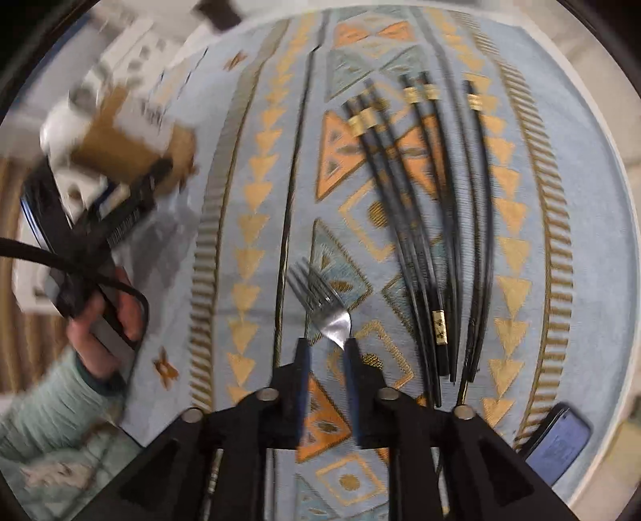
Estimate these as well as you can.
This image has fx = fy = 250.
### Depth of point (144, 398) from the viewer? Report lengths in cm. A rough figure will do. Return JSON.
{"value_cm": 23}

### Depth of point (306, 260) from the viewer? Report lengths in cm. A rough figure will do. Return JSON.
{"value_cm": 18}

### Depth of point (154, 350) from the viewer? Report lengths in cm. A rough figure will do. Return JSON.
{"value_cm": 23}

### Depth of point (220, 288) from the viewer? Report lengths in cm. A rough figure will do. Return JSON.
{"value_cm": 21}

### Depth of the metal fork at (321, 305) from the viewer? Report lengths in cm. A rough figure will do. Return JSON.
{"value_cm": 18}

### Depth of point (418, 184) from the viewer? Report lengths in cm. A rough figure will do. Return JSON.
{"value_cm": 16}

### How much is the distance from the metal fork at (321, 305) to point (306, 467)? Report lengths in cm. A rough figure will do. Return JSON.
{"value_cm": 15}

